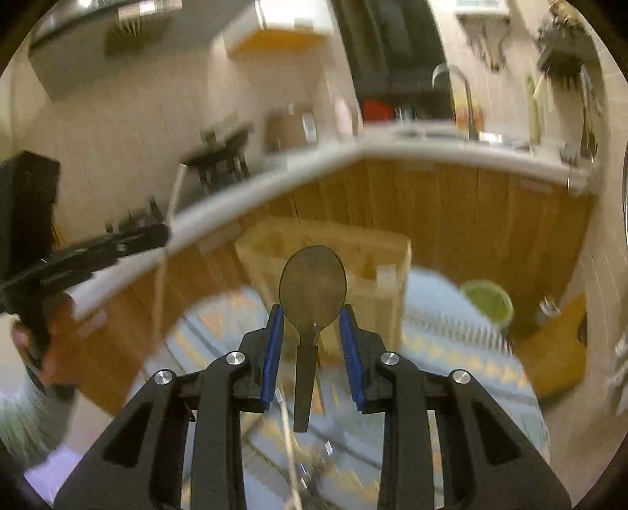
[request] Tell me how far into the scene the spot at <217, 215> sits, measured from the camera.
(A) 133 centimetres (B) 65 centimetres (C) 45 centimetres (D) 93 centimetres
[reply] (B) 65 centimetres
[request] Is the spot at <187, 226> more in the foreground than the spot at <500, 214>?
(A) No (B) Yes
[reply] (B) Yes
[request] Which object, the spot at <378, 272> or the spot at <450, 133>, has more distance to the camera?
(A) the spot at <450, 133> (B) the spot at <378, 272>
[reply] (A) the spot at <450, 133>
